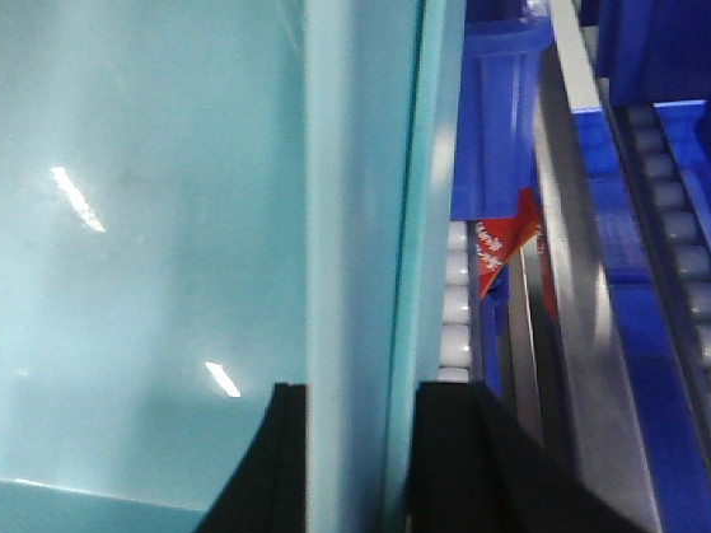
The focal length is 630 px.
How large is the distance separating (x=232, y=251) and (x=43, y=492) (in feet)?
0.398

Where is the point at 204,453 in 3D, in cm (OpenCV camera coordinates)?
(-5.3, 6.5, 22.3)

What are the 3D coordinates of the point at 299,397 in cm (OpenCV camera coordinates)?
(-0.9, 2.1, 10.1)

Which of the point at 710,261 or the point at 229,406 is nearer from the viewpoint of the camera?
the point at 229,406

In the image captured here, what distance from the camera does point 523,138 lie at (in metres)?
0.443

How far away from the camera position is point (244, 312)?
0.676ft

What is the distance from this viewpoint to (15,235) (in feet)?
0.727

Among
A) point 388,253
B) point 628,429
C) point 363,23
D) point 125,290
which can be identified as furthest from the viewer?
point 628,429

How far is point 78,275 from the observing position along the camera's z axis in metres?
0.213

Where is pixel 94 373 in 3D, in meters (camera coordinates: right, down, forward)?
(-0.089, 0.037, 0.220)

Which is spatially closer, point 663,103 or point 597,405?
point 597,405

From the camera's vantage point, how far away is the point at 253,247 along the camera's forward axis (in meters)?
0.201

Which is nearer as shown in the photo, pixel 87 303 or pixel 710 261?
pixel 87 303

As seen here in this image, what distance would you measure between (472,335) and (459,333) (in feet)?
0.036

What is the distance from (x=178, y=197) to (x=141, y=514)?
11.8 cm

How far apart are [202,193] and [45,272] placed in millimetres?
68

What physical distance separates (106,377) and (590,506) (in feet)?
0.595

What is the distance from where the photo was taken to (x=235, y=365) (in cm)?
21.1

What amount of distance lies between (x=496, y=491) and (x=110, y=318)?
6.37 inches

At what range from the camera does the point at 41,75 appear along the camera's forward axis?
206 mm

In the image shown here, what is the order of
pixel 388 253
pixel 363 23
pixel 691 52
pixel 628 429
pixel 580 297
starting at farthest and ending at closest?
pixel 691 52
pixel 580 297
pixel 628 429
pixel 388 253
pixel 363 23

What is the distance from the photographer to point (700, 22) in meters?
0.494

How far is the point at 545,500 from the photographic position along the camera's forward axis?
80 mm
